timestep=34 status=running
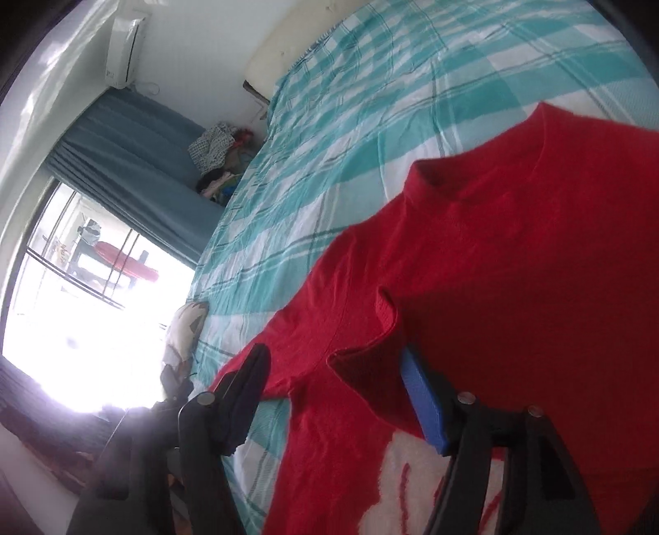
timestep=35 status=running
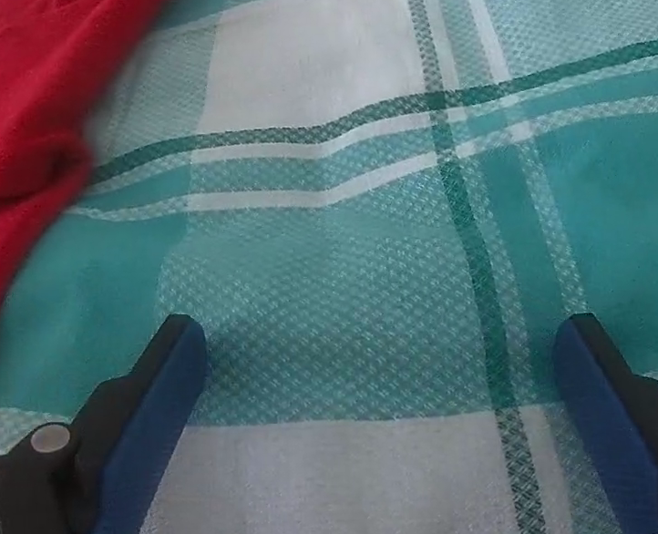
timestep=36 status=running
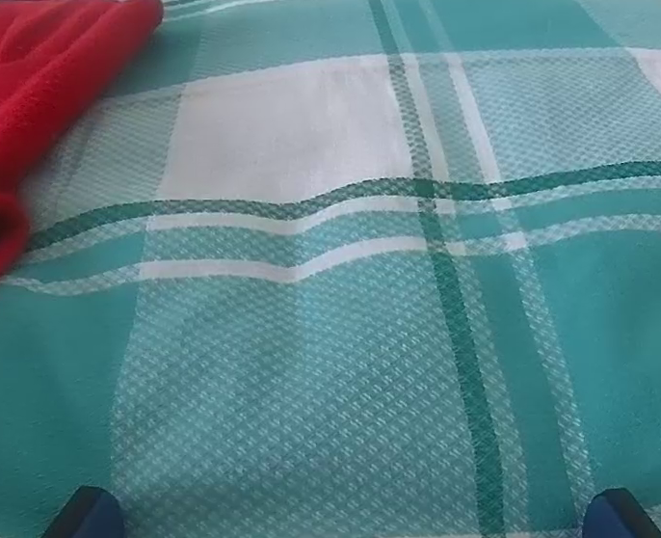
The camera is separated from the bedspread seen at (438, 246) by 14.4 centimeters.
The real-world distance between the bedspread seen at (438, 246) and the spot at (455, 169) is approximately 3.3 centimeters.
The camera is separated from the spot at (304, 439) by 10.5 centimeters.
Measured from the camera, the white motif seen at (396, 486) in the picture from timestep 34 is 11.3 centimeters away.
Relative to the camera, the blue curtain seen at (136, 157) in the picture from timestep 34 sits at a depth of 144.7 centimeters.
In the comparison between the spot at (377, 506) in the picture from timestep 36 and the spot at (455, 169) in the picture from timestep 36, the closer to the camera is the spot at (377, 506) in the picture from timestep 36.
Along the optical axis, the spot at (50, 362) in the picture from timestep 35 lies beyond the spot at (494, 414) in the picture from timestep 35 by 2.4 centimeters.
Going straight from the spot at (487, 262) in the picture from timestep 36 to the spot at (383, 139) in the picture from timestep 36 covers 5.8 centimeters.
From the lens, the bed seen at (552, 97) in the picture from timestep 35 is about 14.2 centimeters away.
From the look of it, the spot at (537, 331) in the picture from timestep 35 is 11.0 centimeters from the camera.
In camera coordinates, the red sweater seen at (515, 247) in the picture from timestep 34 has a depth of 12.1 centimeters.
